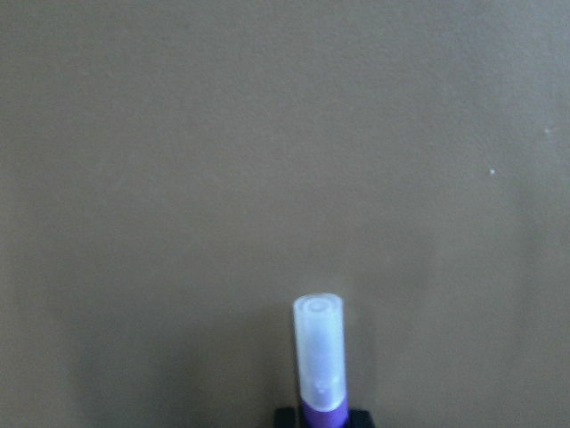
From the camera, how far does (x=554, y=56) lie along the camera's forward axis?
122 mm

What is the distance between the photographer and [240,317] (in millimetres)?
141

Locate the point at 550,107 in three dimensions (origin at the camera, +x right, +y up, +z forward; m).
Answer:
(0.082, 0.032, 0.127)

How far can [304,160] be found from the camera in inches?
5.00

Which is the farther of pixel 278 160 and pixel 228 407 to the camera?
pixel 228 407

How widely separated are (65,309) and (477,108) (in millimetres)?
147

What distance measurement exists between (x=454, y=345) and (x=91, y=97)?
0.15 meters

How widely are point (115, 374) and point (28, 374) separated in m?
0.03

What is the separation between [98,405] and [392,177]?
0.428 feet

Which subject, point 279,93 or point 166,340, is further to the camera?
point 166,340

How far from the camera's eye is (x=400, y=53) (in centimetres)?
12.0

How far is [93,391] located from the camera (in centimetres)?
14.6

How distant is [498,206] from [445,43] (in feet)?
0.18

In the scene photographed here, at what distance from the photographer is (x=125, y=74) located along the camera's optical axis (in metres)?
0.12

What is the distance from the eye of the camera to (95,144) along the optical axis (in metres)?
0.12

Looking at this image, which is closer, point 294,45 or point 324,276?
point 294,45

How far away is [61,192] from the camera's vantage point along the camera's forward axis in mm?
125

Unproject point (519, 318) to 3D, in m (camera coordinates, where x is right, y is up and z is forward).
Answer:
(0.084, -0.038, 0.148)

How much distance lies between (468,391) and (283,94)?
129mm

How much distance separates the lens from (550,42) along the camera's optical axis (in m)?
0.12

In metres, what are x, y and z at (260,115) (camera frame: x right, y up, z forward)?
(-0.008, 0.029, 0.122)
